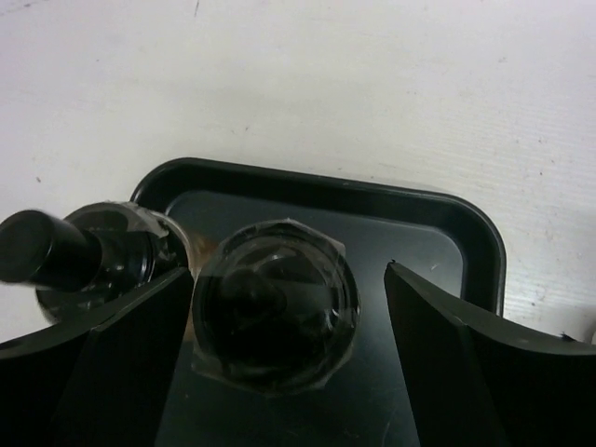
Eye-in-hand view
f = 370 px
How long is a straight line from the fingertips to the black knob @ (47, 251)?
8 centimetres
